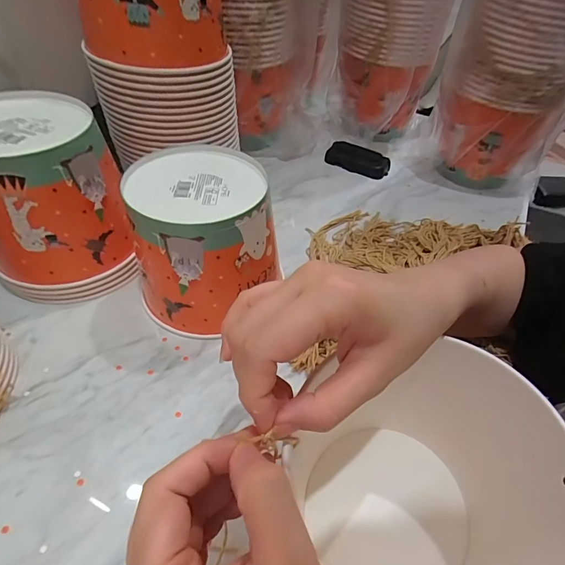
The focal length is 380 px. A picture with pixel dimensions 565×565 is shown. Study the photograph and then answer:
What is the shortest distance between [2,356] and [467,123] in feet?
2.025

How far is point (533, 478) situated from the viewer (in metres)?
0.214

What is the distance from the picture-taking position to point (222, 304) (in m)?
0.383

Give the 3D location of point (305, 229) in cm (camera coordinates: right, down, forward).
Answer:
(3.4, -7.0, 53.6)

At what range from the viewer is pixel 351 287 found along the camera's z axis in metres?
0.177

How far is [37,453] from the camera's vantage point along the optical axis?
0.326 meters

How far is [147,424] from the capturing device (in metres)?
0.343

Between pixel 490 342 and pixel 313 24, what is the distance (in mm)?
541

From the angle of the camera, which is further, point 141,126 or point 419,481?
point 141,126

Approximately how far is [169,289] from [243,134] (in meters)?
0.382

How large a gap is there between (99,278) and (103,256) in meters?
0.024

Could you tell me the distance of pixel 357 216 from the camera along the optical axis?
1.822 ft

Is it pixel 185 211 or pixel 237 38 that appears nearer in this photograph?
pixel 185 211

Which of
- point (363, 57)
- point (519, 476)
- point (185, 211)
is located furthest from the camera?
point (363, 57)

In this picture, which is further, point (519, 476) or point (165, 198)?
point (165, 198)

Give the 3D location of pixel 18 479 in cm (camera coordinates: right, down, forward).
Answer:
(-20.8, 15.9, 31.2)

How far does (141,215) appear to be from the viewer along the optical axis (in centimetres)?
33.3

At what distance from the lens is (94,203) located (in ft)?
1.313

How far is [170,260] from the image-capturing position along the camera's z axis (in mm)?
352

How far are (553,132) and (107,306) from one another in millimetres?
627

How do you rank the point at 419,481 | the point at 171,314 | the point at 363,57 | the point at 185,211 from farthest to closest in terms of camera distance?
the point at 363,57, the point at 171,314, the point at 185,211, the point at 419,481

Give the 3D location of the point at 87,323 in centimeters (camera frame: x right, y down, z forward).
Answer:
(-20.2, 4.6, 41.7)

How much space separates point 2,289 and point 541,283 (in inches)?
21.67
